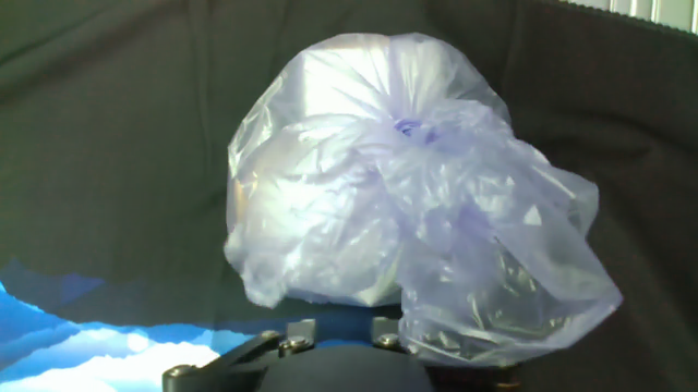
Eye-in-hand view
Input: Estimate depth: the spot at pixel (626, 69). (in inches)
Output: 17.4 inches
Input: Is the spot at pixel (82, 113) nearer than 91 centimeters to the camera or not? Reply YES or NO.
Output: YES
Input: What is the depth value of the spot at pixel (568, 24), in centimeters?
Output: 44.6 centimeters
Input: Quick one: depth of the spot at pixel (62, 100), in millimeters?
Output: 426 millimeters
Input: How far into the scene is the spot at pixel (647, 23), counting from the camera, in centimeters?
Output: 44.9 centimeters
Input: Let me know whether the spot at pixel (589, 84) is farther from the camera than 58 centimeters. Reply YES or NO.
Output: NO
